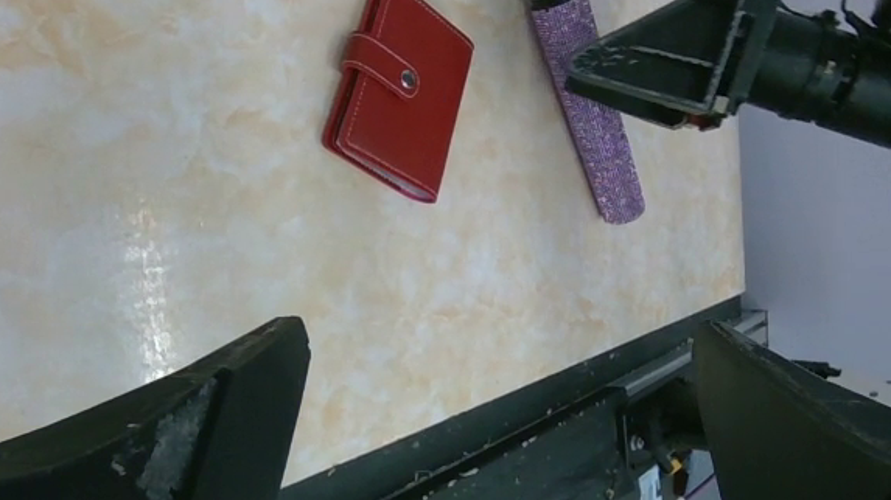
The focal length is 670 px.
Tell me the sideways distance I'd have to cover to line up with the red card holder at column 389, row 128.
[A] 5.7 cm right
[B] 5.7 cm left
[B] 5.7 cm left
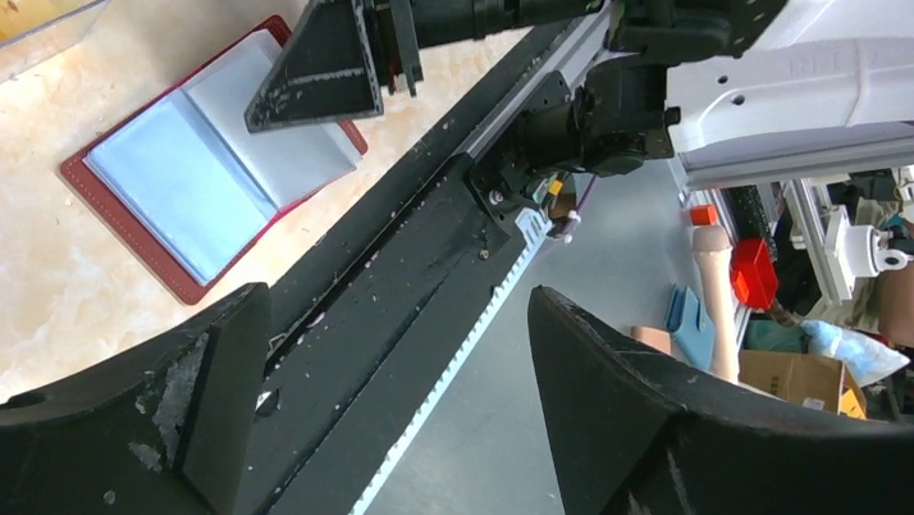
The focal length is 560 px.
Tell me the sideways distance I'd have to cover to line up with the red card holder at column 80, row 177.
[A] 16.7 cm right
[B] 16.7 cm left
[B] 16.7 cm left
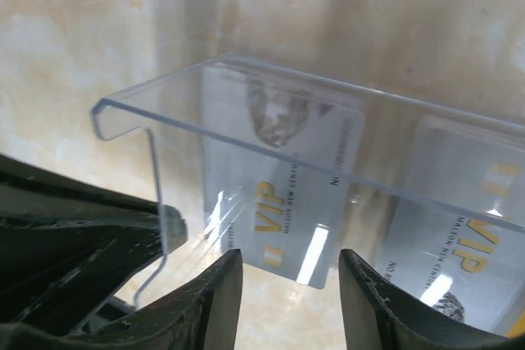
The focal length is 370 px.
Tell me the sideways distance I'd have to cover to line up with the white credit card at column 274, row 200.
0.7 cm left.
